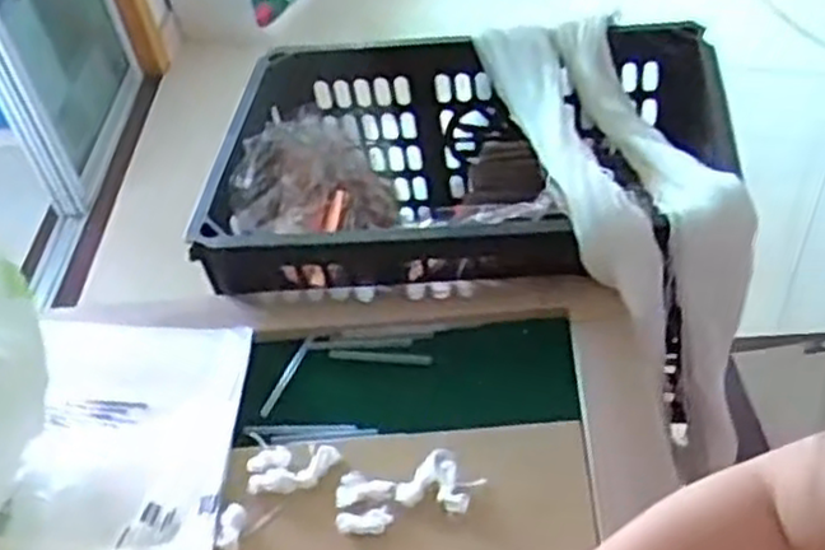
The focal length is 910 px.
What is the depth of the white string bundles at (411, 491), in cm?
58.0
